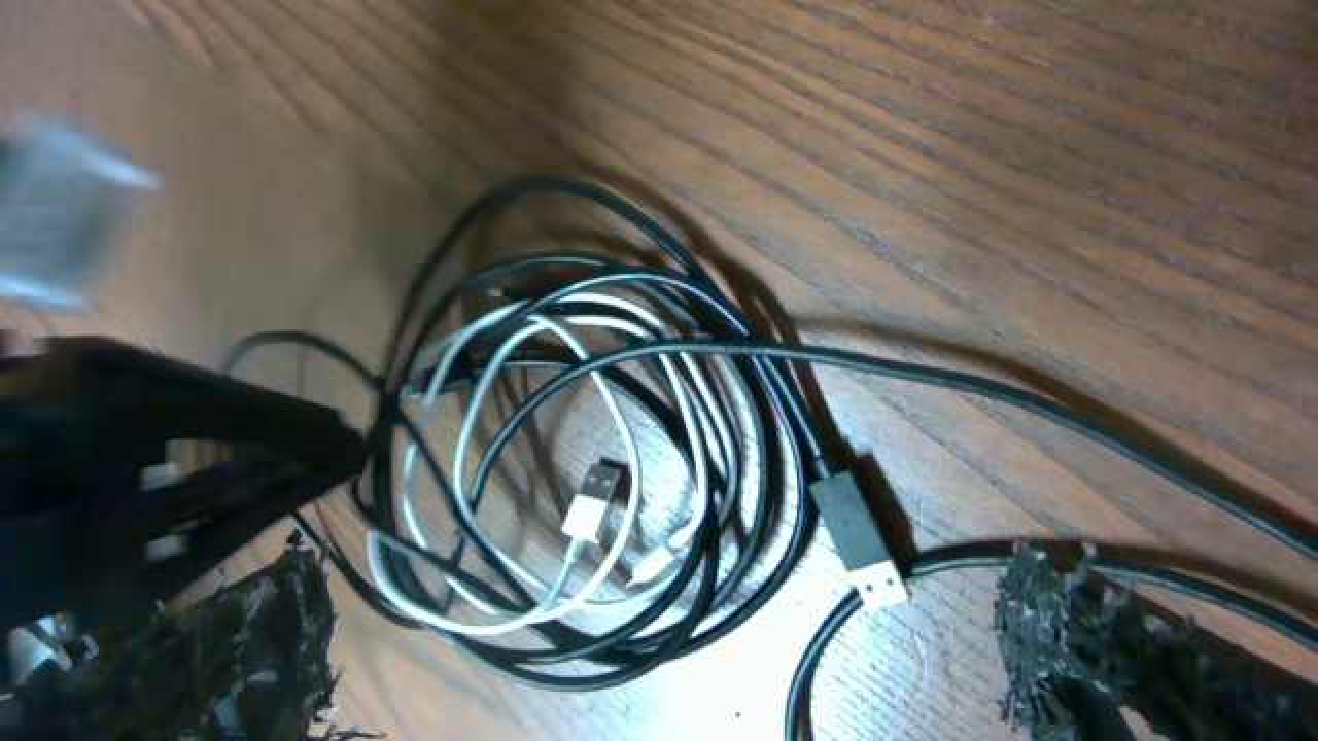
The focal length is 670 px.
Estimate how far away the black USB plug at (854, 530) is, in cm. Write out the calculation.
True size ~ 4.2 cm
Opposite edges: (830, 475), (888, 607)
Apparent size = sqrt((888 - 830)**2 + (607 - 475)**2) = 144 px
Depth = focal length * true size / apparent size = 670 * 4.2 / 144 = 19.5 cm
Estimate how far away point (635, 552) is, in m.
0.238
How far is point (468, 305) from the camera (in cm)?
26.0
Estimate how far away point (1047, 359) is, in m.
0.164
